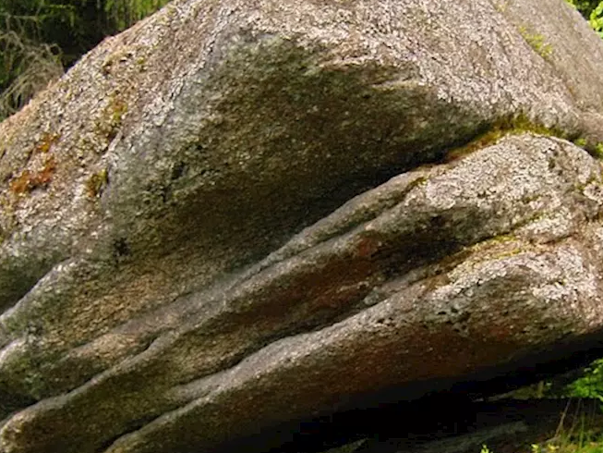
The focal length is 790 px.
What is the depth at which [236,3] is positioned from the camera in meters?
3.82

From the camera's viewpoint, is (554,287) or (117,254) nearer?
(554,287)

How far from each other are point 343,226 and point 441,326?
2.43 feet

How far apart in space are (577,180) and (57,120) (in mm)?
3053

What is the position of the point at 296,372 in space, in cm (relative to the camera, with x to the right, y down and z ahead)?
(-2, 82, 440)

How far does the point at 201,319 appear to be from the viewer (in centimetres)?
453

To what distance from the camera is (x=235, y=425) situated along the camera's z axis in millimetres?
5055

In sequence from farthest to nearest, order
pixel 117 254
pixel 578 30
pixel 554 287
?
pixel 578 30
pixel 117 254
pixel 554 287

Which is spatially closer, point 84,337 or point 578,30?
point 84,337

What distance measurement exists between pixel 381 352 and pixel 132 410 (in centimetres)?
182

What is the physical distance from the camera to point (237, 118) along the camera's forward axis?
385cm

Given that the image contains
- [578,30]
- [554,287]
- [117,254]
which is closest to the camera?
[554,287]

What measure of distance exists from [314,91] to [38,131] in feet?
6.81

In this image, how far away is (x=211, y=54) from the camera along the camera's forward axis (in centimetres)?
379

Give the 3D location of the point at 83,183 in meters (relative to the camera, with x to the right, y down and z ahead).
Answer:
(-1.19, -0.23, 4.51)

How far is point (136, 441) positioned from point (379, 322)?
6.89 feet

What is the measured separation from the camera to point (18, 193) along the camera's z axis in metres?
4.90

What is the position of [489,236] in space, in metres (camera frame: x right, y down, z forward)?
(0.96, 0.05, 3.94)

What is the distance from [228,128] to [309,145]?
415mm

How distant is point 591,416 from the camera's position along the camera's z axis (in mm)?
6058

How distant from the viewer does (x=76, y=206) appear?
4.49m

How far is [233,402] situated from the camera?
185 inches
